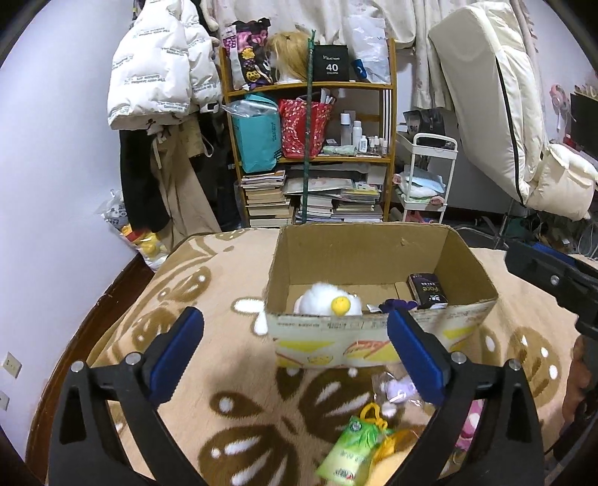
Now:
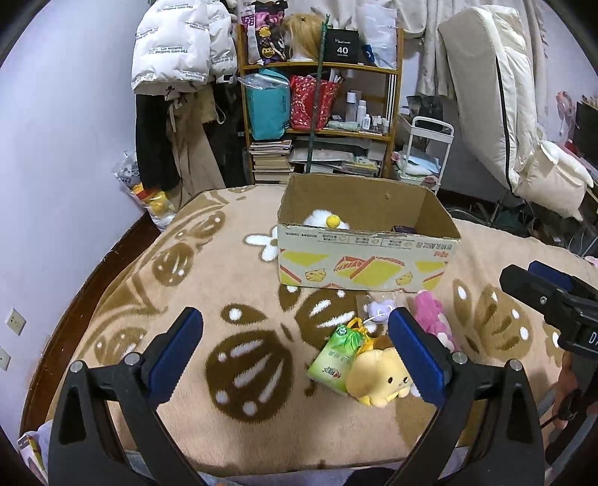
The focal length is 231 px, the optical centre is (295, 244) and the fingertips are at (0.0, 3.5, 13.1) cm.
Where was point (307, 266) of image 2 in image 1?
[308, 352]
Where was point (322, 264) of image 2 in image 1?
[328, 349]
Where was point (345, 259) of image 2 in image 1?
[358, 343]
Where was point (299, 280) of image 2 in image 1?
[300, 363]
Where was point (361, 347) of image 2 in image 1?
[379, 448]
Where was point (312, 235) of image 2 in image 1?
[313, 325]
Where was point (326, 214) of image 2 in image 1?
[330, 293]
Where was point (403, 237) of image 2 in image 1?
[431, 312]
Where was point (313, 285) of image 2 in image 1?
[318, 367]
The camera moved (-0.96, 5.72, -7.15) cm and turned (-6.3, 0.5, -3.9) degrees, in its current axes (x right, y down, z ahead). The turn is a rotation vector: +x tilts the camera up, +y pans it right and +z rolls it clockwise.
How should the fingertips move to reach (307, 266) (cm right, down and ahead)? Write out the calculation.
Same point in image 1: (308, 352)
Lens distortion: too large to triangulate
Estimated depth ≈ 29.8 cm
Right of the camera ≈ 1.4 cm
Down from the camera ≈ 2.9 cm
Offset = (right, down, depth) − fingertips = (1.4, 2.9, 29.8) − (0.0, 3.5, 13.1) = (1.4, -0.6, 16.7) cm
If I closed now, would that point be between the fingertips? no
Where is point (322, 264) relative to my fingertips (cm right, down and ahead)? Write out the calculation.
Same point in image 1: (328, 349)
Lens distortion: too large to triangulate
Estimated depth ≈ 29.1 cm
Right of the camera = (x − centre x) × depth / focal length = (322 − 295) × 29.1 / 231 = 3.4 cm
Down from the camera = (y − centre y) × depth / focal length = (264 − 244) × 29.1 / 231 = 2.5 cm
Offset = (right, down, depth) − fingertips = (3.4, 2.5, 29.1) − (0.0, 3.5, 13.1) = (3.4, -1.0, 16.0) cm
If I closed now, would that point be between the fingertips? no
